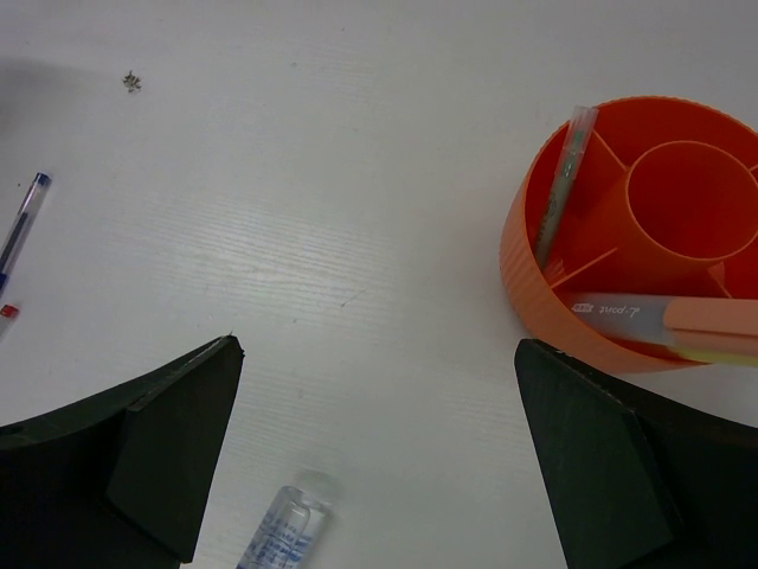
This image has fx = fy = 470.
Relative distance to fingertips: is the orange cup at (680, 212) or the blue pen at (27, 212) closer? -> The orange cup
